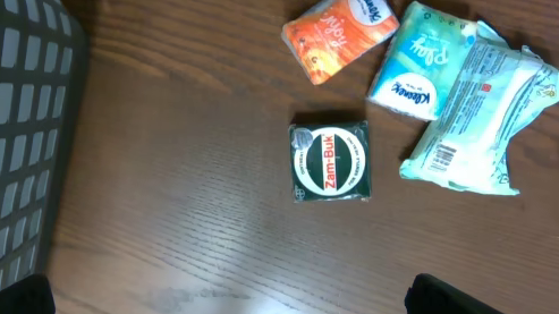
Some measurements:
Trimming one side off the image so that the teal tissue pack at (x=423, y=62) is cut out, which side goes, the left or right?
right
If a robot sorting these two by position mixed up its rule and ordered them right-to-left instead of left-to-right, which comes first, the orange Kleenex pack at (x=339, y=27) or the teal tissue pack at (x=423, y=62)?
the teal tissue pack
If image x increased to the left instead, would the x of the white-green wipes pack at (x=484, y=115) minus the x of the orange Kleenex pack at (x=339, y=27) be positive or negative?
negative
